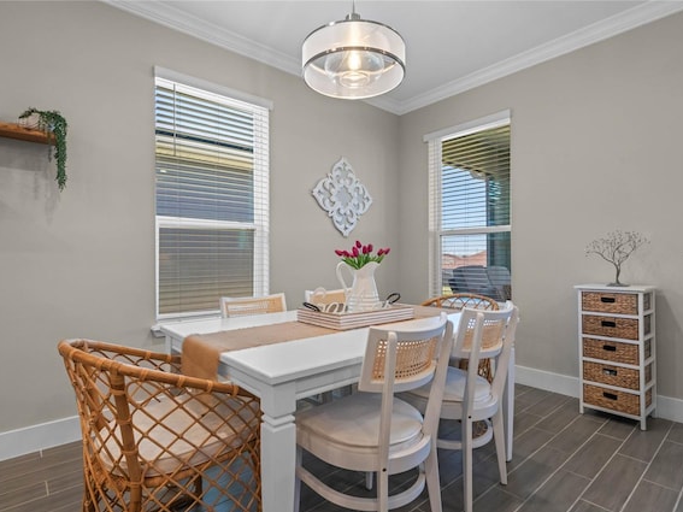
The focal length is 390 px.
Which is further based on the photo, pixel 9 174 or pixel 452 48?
pixel 452 48

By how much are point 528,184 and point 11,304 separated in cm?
384

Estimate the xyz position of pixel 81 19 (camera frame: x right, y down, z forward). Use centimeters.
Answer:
(-165, -150, 248)

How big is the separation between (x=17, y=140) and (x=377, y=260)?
7.13ft

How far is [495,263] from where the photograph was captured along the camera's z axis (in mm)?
3735

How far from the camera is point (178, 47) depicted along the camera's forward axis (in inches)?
114

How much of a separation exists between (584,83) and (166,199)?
132 inches

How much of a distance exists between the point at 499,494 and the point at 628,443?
1092 millimetres

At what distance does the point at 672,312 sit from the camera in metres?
2.65

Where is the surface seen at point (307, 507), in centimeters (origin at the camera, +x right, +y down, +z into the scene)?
(-15, 113, 174)

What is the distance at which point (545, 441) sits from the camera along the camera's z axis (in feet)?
7.77

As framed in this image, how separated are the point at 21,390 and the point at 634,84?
14.9 ft

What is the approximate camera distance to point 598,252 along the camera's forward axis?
299cm

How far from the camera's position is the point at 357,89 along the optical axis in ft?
7.43

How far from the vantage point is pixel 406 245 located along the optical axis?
4.44 m

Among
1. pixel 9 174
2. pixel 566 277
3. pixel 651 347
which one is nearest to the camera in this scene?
pixel 9 174

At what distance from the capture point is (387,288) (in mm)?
4419

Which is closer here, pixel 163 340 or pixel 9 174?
pixel 9 174

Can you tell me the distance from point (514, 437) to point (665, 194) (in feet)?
6.44

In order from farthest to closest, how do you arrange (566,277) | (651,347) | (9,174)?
1. (566,277)
2. (651,347)
3. (9,174)

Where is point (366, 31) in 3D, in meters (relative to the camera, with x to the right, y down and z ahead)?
(0.12, -1.03, 1.79)

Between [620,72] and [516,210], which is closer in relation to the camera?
[620,72]

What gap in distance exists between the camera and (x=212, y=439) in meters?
1.32
